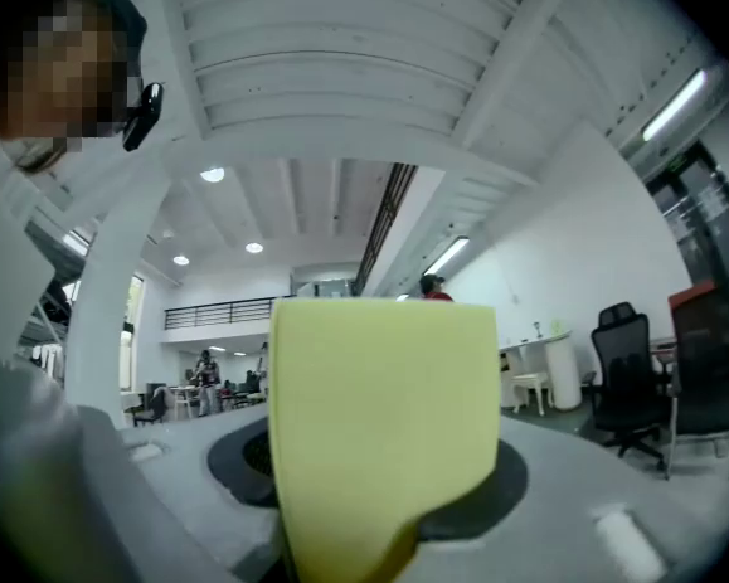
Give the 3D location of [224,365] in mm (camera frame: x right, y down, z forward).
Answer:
(-5708, 2938, 6388)

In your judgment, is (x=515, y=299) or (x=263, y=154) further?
(x=515, y=299)

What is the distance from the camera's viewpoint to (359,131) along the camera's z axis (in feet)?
3.947

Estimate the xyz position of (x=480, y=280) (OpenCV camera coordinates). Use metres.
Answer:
(1.886, -0.205, 2.817)

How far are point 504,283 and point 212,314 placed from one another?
850.6 cm

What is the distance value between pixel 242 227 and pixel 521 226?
797.8cm

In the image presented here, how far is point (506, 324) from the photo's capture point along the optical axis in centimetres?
232.6

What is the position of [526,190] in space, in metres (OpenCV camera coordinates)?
(2.017, -1.300, 1.806)

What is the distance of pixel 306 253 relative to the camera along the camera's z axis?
7.701 m

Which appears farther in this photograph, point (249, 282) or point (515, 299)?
point (249, 282)

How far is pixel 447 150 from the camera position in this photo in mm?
1298

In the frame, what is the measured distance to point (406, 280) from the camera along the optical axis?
14.393 feet

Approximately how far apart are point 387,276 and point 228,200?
5.657 m

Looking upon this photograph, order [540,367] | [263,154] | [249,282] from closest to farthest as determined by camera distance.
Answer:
[263,154], [540,367], [249,282]

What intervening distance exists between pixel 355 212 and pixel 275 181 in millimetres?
3102

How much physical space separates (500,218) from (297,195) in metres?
6.044

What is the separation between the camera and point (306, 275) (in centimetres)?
829.5

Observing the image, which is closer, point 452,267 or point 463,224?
point 463,224

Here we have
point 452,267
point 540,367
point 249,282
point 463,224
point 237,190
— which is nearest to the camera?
point 540,367

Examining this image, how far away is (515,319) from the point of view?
2184 millimetres

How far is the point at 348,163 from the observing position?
203.65 inches

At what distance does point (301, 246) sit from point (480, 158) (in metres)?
7.388

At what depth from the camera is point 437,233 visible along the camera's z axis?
9.345ft
